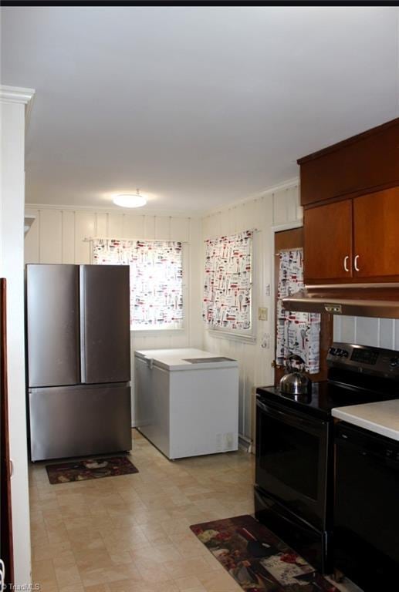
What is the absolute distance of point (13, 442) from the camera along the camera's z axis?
84.4 inches

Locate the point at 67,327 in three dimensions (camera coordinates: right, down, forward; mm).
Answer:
(-1140, 277, 4270)

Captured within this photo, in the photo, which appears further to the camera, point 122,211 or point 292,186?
point 122,211

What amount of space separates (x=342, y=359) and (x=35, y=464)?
109 inches

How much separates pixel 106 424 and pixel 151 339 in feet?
4.13

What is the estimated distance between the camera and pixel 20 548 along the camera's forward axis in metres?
2.15

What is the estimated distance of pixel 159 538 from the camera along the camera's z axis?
298 centimetres

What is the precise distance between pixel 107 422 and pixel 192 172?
233cm

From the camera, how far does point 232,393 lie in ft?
14.8

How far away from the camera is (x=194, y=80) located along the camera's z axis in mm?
2035

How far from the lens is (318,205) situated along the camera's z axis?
3.13 metres

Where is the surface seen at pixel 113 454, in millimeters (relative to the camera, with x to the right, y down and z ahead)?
(-788, 1446, 4508)

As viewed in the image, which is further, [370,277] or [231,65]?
[370,277]

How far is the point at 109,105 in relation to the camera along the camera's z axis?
2330mm

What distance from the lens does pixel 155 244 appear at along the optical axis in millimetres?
5434

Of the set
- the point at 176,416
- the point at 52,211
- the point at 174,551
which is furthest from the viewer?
the point at 52,211

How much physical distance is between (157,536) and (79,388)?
168cm

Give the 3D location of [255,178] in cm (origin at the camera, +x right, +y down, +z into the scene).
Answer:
(43, -92, 386)

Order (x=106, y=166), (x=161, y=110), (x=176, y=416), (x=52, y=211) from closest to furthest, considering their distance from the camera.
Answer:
1. (x=161, y=110)
2. (x=106, y=166)
3. (x=176, y=416)
4. (x=52, y=211)

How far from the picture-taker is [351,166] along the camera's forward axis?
2.84 m

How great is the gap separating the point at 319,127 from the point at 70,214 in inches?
124

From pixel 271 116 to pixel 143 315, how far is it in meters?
3.25
